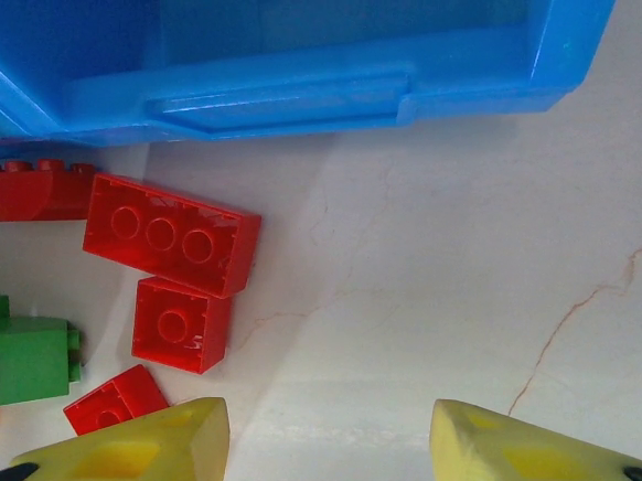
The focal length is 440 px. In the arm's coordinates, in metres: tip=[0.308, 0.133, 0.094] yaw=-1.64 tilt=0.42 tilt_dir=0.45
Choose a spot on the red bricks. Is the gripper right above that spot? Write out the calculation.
Red bricks: at (172, 234)
Where the gripper would land: (374, 330)
Offset right in the picture ≈ -0.075 m
Offset up in the picture ≈ 0.037 m
Picture right, in the arm's axes = (cos(yaw), sin(yaw)) = (cos(-1.64), sin(-1.64)) = (-0.069, -0.998)
Picture up, in the arm's axes = (-sin(yaw), cos(yaw)) = (0.998, -0.069)
Move = offset right × picture right + offset up × picture up = -0.075 × (-0.069, -0.998) + 0.037 × (0.998, -0.069) = (0.042, 0.072) m
Goal = tip + move = (0.308, 0.133) + (0.042, 0.072) = (0.350, 0.205) m
Length of the move = √(0.042² + 0.072²) = 0.083 m
Lined up (within 0.02 m)? 0.083 ≥ 0.02, so no
